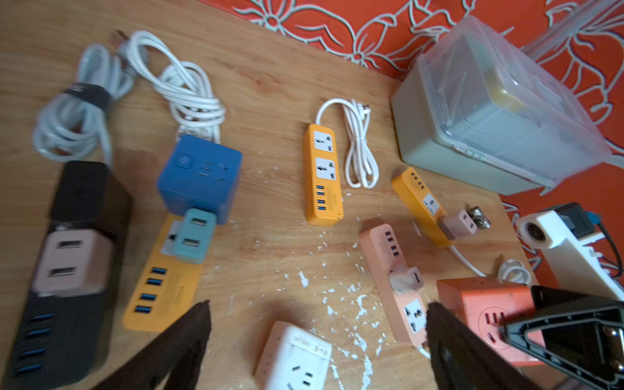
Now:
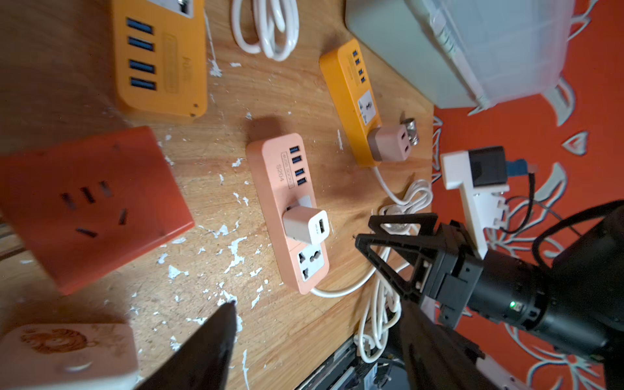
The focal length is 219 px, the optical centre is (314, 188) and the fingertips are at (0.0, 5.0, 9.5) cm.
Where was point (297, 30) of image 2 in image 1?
[377, 171]
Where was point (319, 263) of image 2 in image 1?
[422, 320]
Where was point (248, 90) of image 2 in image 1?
[355, 205]
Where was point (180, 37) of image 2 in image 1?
[332, 187]
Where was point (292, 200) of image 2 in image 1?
[392, 266]
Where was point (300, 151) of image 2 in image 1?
[391, 235]
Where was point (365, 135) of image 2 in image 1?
[435, 222]
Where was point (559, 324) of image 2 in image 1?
out of view
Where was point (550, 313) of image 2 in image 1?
out of view
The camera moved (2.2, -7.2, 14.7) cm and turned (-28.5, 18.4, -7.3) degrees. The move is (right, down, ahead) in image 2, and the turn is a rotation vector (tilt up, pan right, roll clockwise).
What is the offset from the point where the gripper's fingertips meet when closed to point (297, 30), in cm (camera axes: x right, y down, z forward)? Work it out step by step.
In image 1: (377, 171)
Lens distortion: small, but non-square pixels can throw off triangulation
Estimated depth ≈ 20.2 cm
Right of the camera ≈ -1.7 cm
Down from the camera ≈ -13.7 cm
From the fingertips = (right, down, depth) - fingertips = (-1.7, -13.7, 20.2) - (0.0, 5.0, 9.5) = (-1.7, -18.7, 10.7) cm
Between the fingers? no
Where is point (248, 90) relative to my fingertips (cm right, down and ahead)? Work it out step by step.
In image 1: (355, 205)
Lens distortion: small
Corrected for the turn = (355, 205) rotated by (28.5, -18.4, 7.3) degrees = (288, 91)
Parallax in x = 288 - 248 = 40 px
Pixels from centre = 288 - 314 = -26 px
Depth = (focal length × move right - pixels from centre × move ahead) / parallax = (219 × 2.2 - (-26) × 14.7) / 40 = (481.8 - (-382.2)) / 40 = 864 / 40 = 21.6 cm
Right of the camera ≈ -6.6 cm
Down from the camera ≈ -9.1 cm
From the fingertips = (right, down, depth) - fingertips = (-6.6, -9.1, 21.6) - (0.0, 5.0, 9.5) = (-6.6, -14.1, 12.1) cm
Between the fingers? no
